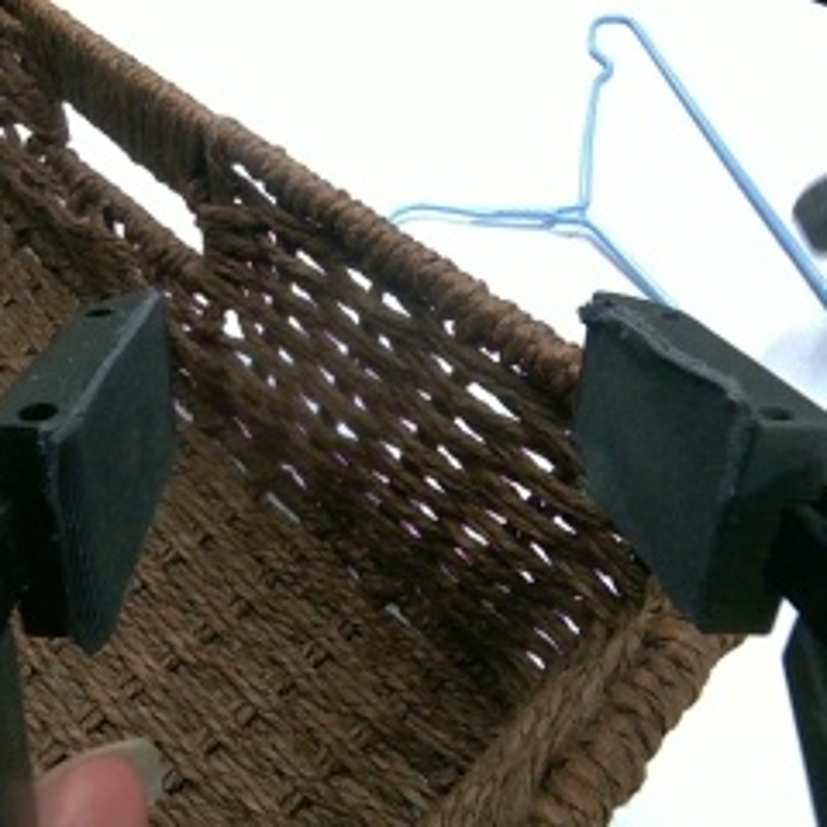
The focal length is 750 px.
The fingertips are 133 millimeters off the tabletop.
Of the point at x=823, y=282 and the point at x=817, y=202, the point at x=823, y=282 is lower.
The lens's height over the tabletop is 216 millimeters.
